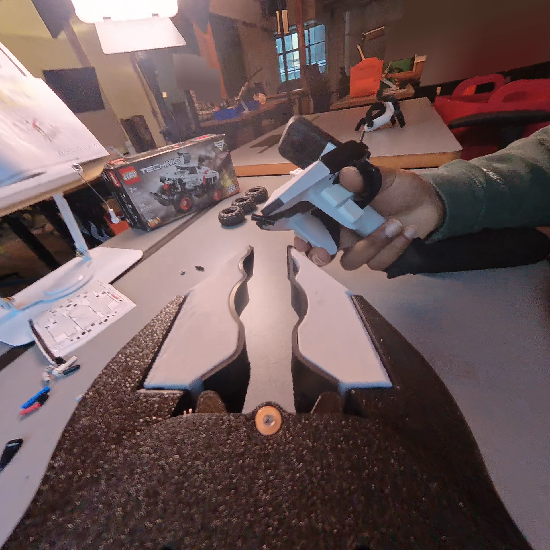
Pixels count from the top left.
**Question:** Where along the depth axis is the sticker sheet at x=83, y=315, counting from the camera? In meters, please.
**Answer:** 0.321 m.

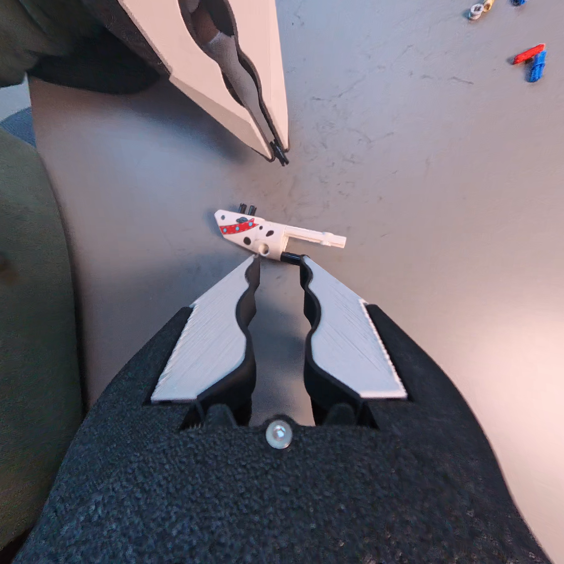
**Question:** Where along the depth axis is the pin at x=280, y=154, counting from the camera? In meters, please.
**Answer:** 0.144 m.

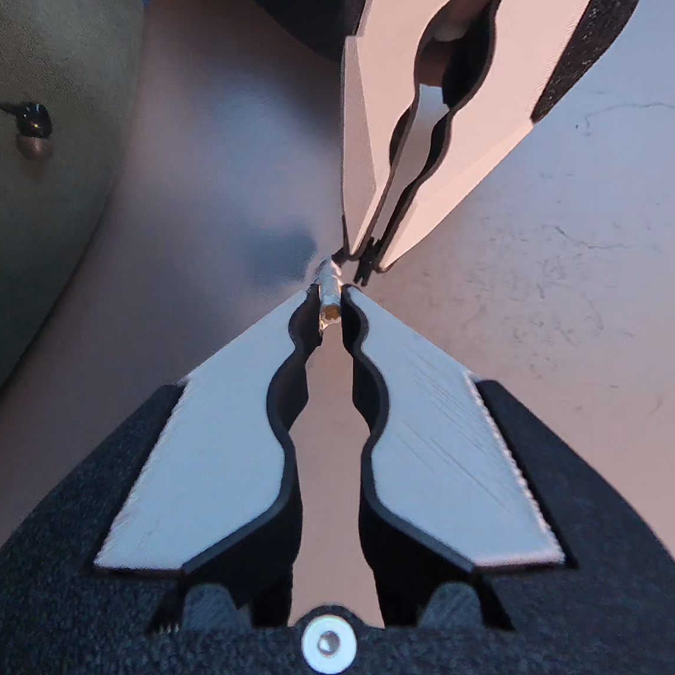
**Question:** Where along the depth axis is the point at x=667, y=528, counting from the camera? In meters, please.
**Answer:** 0.200 m.

